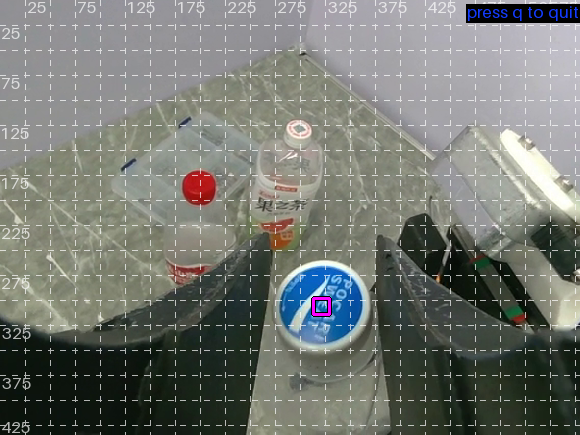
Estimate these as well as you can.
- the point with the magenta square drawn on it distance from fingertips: 0.027 m
